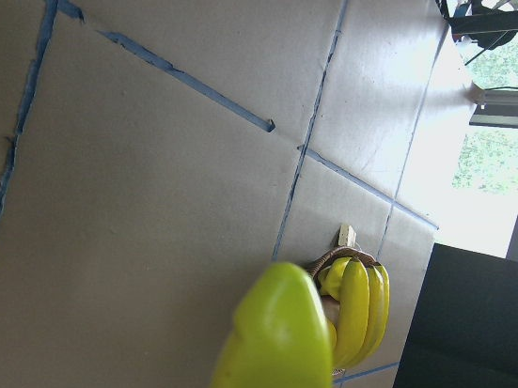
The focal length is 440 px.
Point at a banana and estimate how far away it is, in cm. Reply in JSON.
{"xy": [353, 300], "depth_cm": 64.6}
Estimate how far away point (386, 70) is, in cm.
77.1
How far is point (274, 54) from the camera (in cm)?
53.1
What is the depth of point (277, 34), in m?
0.527
